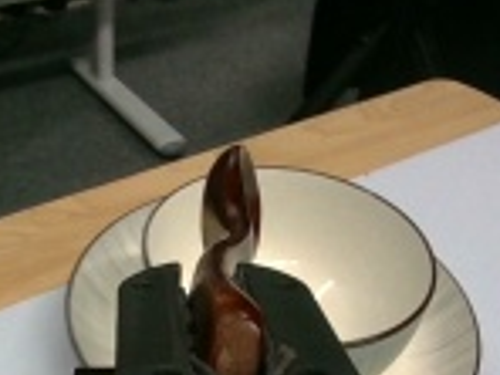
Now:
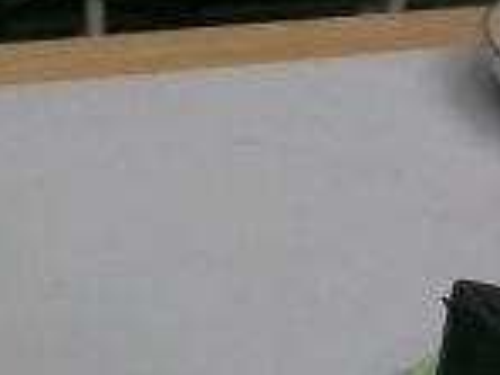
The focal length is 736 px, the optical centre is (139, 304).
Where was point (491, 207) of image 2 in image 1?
out of view
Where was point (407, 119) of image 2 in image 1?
out of view
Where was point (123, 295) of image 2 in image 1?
out of view
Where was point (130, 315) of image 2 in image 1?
out of view
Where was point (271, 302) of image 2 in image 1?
out of view
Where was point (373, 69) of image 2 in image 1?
out of view
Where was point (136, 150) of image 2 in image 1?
out of view
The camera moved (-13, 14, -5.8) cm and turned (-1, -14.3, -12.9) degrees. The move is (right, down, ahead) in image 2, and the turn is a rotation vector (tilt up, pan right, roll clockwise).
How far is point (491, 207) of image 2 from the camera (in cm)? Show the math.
In image 1: out of view, so can't triangulate
Depth ~ 31.9 cm
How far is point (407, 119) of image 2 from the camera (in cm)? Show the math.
In image 1: out of view, so can't triangulate
Depth ~ 37.3 cm
